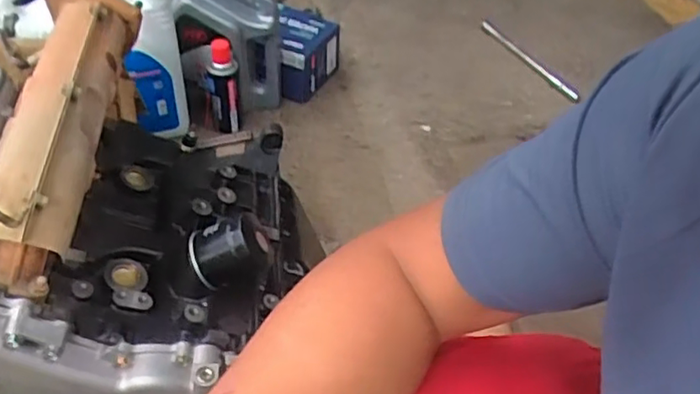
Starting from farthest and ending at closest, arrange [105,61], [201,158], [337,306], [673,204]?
[201,158] → [105,61] → [337,306] → [673,204]

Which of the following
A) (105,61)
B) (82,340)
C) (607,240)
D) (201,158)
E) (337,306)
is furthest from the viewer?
(201,158)

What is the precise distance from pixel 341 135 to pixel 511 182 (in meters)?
0.927

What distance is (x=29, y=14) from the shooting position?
1.087 meters

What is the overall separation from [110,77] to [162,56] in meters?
0.462

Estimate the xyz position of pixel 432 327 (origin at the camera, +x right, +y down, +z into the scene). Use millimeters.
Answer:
(50, 80, 376)

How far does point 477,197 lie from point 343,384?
0.127 metres

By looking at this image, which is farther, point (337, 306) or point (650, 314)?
point (337, 306)

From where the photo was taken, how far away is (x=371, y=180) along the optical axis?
44.41 inches

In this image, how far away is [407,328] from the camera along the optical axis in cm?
36.4

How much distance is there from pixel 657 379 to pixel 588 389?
16.0 centimetres

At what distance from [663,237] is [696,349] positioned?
0.055 metres

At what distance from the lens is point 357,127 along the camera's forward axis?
124.6 centimetres

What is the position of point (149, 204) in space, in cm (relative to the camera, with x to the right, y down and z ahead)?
(-24.5, 0.9, 73.6)

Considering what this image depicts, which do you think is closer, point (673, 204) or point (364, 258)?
point (673, 204)

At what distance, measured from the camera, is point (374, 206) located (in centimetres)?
110.0

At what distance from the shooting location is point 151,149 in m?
0.776

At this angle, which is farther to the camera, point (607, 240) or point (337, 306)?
point (337, 306)

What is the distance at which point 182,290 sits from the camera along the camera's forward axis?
64.8cm

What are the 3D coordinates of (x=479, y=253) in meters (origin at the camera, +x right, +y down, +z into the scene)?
(0.069, 0.031, 0.330)

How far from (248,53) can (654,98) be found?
1037 mm

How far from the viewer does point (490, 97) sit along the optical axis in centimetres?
126.6

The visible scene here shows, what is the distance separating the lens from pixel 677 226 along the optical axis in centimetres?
25.2
